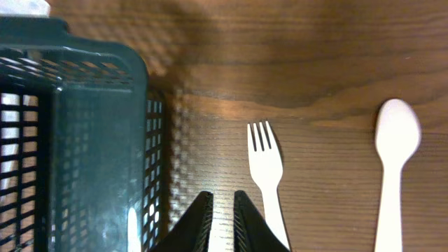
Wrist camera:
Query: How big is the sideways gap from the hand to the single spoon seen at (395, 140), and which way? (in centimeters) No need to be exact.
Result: Right: 14 centimeters.
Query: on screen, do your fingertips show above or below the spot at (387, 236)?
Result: Above.
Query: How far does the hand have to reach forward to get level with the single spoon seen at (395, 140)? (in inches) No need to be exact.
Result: 4 inches.
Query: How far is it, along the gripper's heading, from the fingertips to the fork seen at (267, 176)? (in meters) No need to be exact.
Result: 0.08 meters.
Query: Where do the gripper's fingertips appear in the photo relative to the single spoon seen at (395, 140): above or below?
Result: Below.
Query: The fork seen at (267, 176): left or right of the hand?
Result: Right.
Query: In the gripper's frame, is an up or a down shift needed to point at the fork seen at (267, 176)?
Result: Down.
